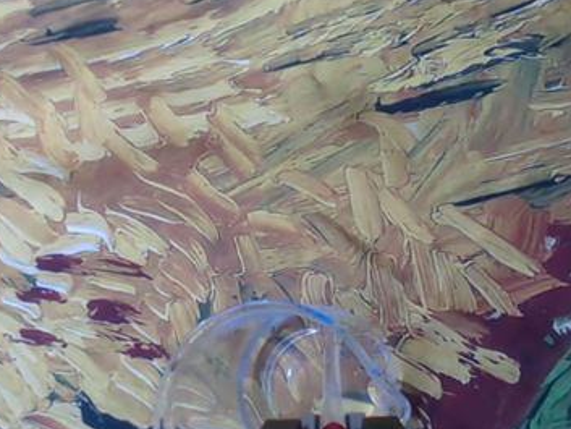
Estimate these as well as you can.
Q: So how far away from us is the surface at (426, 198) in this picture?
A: 0.365 metres
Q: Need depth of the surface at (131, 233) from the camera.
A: 0.394 metres
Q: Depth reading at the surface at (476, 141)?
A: 0.363 metres
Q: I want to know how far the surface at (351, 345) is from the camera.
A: 0.362 metres
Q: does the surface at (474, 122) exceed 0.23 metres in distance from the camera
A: yes
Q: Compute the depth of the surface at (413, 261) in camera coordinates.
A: 0.363 metres
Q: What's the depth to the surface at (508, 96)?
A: 0.362 metres
